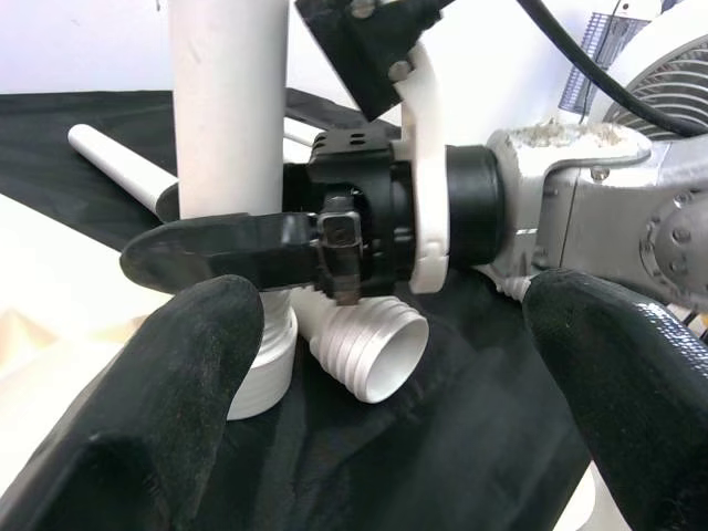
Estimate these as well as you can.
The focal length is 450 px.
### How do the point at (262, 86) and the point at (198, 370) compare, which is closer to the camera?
the point at (198, 370)

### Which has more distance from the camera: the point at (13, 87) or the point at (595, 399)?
the point at (13, 87)

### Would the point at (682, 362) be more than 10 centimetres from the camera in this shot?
no

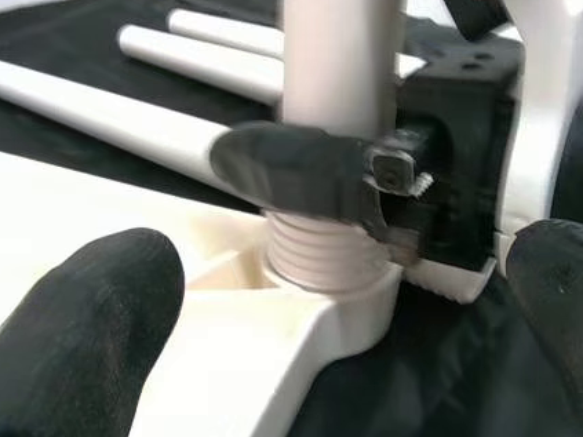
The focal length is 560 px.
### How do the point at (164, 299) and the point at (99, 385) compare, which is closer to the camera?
the point at (99, 385)

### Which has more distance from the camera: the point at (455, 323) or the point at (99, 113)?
the point at (99, 113)

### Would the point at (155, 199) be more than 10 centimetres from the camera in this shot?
yes

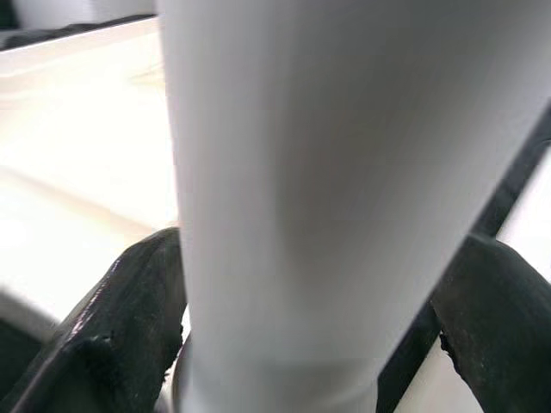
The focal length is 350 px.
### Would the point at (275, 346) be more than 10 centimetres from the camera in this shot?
no

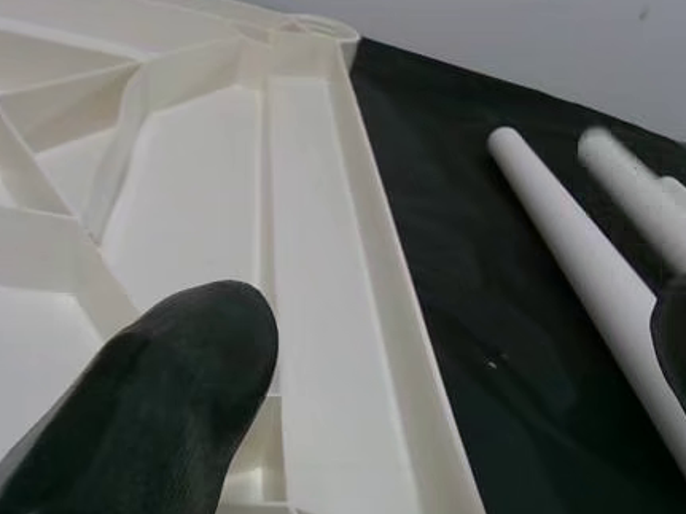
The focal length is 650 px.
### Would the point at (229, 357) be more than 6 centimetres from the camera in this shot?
yes

